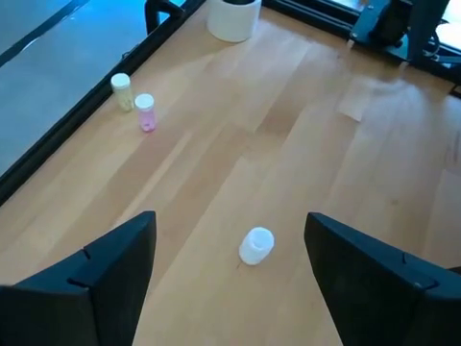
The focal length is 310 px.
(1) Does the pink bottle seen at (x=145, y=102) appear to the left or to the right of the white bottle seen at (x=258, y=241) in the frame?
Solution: Left.
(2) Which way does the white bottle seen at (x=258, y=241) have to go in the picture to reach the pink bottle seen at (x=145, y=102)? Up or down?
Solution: Up.
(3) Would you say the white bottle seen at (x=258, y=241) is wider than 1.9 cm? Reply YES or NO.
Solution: YES.
